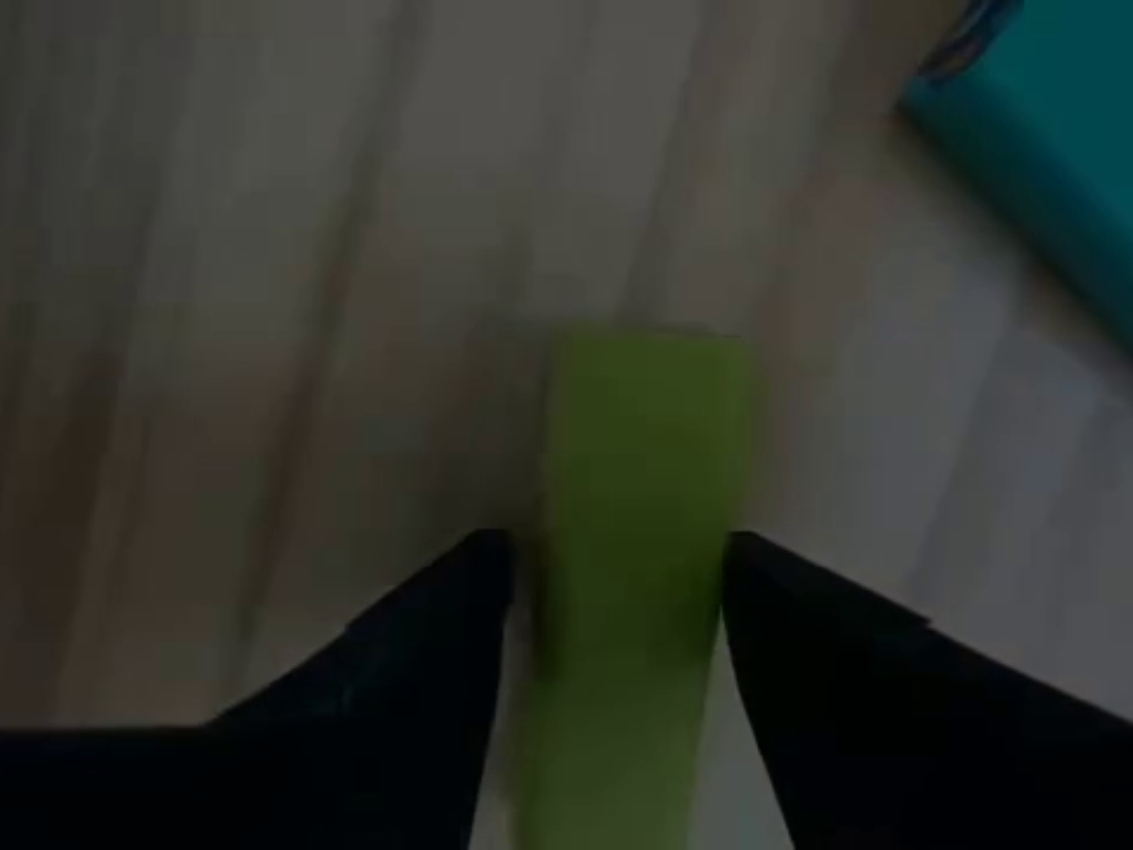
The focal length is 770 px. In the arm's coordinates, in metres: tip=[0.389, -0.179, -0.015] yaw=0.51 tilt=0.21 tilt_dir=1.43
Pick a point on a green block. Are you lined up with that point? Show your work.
Green block: pixel (645, 461)
Spot straight below the gripper: (614, 561)
Error right in the image ≈ 0.000 m
Error up in the image ≈ 0.017 m
Image right, in the arm's axes = (cos(yaw), sin(yaw)) = (cos(0.51), sin(0.51)) = (0.873, 0.488)
Image up, in the arm's axes = (-sin(yaw), cos(yaw)) = (-0.488, 0.873)
Move = error right × image right + error up × image up = 0.000 × (0.873, 0.488) + 0.017 × (-0.488, 0.873) = (-0.008, 0.015) m
Target = tip + move = (0.389, -0.179) + (-0.008, 0.015) = (0.381, -0.164) m
Distance to move = √((-0.008)² + 0.015²) = 0.017 m
Lined up (within 0.02 m)? 0.017 < 0.02, so yes
